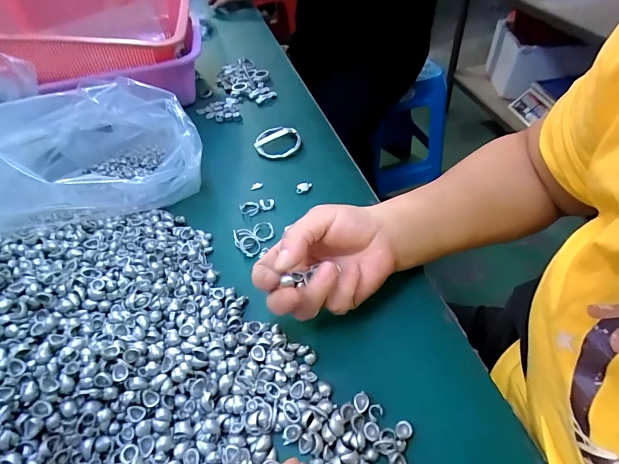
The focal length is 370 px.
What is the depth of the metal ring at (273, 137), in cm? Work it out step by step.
Edges: (253, 143), (302, 143)
Physical size ≈ 6.2 cm
Apparent size = 302 - 253 = 49 px
Depth = focal length · physical size / apparent size = 370 · 6.2 / 49 = 46.8 cm
